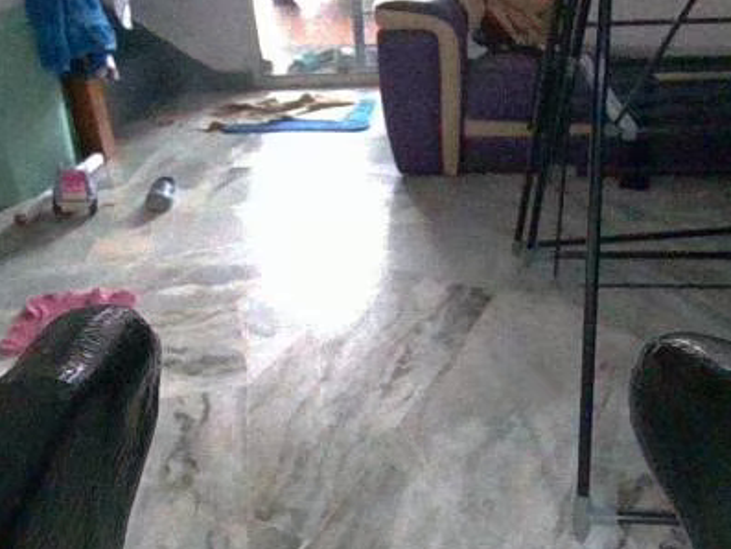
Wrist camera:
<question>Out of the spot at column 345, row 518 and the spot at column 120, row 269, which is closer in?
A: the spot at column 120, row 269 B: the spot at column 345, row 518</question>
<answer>B: the spot at column 345, row 518</answer>
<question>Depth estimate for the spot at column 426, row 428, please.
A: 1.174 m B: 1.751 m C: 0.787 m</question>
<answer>A: 1.174 m</answer>
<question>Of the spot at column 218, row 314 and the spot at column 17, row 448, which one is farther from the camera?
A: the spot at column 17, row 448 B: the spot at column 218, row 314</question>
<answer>B: the spot at column 218, row 314</answer>
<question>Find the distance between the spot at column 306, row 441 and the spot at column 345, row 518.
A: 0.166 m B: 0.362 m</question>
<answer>A: 0.166 m</answer>
